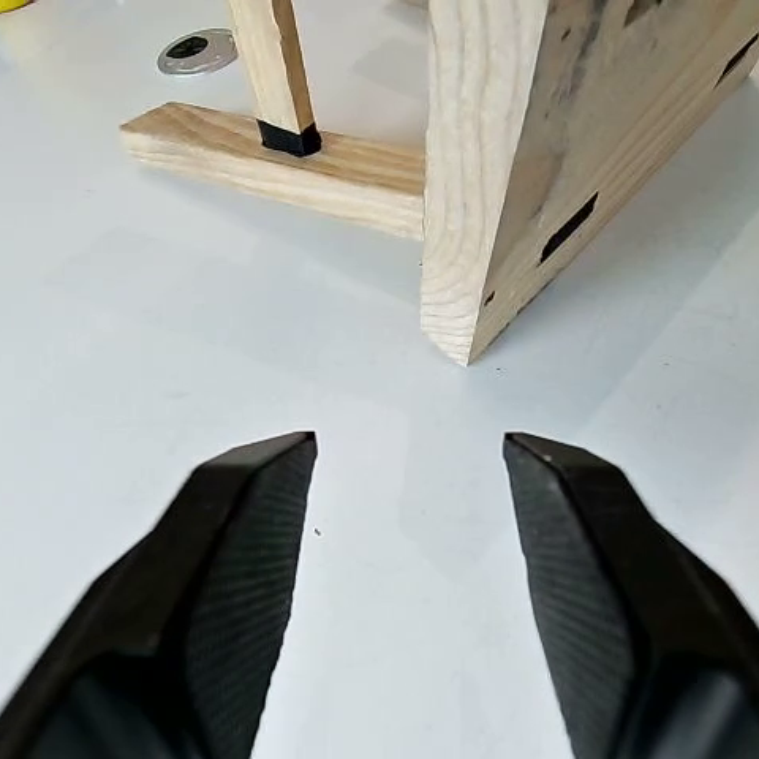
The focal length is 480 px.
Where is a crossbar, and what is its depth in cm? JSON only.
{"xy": [275, 56], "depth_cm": 19.1}
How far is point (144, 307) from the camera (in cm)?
22.0
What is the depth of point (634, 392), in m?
0.170
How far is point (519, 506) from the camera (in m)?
0.094
